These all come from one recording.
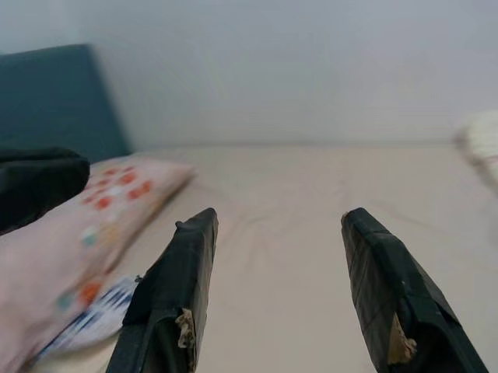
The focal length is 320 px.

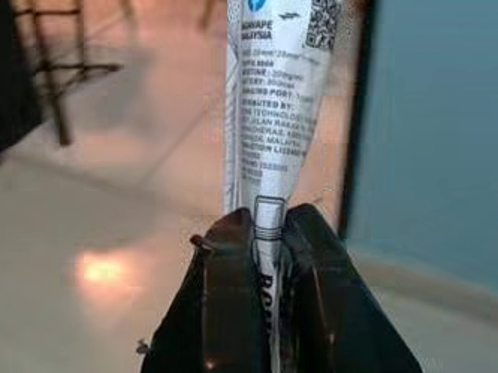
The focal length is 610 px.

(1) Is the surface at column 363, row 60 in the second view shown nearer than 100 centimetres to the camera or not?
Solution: yes
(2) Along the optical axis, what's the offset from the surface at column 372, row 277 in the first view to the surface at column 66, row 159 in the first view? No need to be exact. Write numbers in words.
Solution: eight centimetres
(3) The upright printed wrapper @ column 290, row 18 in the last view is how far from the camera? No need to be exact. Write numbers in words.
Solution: nine centimetres
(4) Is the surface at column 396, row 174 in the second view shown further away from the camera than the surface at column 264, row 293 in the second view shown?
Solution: yes
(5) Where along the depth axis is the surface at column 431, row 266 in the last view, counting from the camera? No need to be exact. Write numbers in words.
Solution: ninety-eight centimetres
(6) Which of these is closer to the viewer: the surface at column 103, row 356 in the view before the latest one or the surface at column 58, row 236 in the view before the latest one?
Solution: the surface at column 103, row 356 in the view before the latest one
